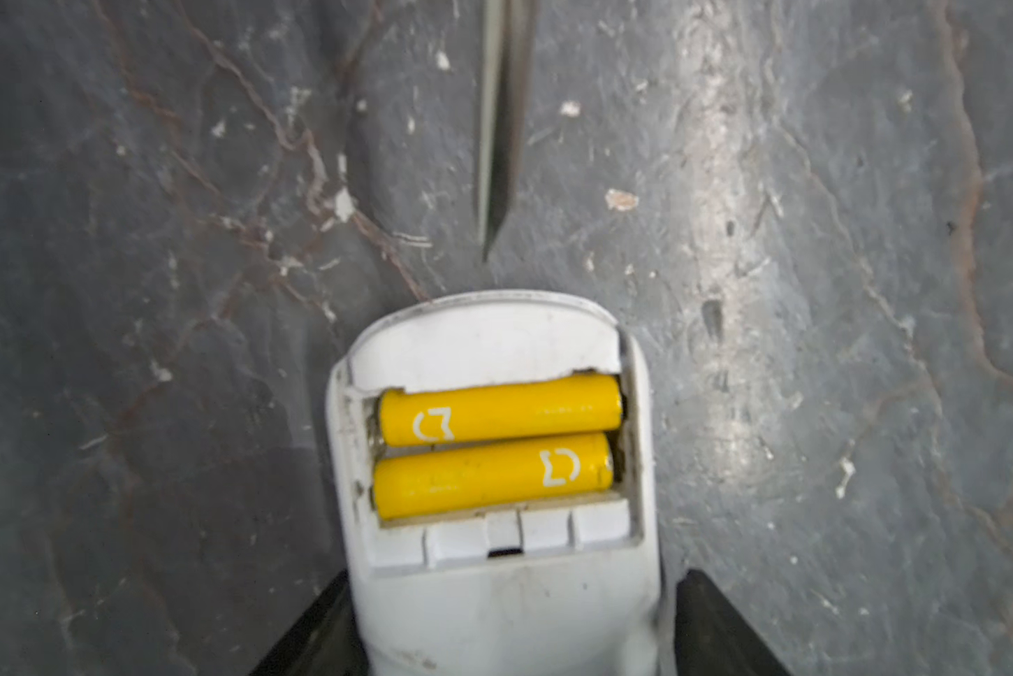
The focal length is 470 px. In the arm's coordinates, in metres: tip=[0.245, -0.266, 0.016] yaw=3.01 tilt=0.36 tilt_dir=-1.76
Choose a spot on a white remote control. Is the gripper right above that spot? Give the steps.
White remote control: pixel (511, 638)
Spot straight below the gripper: (518, 603)
Offset right in the picture ≈ -0.001 m
Offset up in the picture ≈ 0.002 m
Picture right, in the arm's axes = (cos(yaw), sin(yaw)) = (cos(3.01), sin(3.01)) = (-0.991, 0.131)
Picture up, in the arm's axes = (-sin(yaw), cos(yaw)) = (-0.131, -0.991)
Move = offset right × picture right + offset up × picture up = -0.001 × (-0.991, 0.131) + 0.002 × (-0.131, -0.991) = (0.001, -0.002) m
Goal = tip + move = (0.245, -0.266) + (0.001, -0.002) = (0.246, -0.268) m
Length of the move = √(0.001² + (-0.002)²) = 0.002 m
Lined up (within 0.02 m)? 0.002 < 0.02, so yes
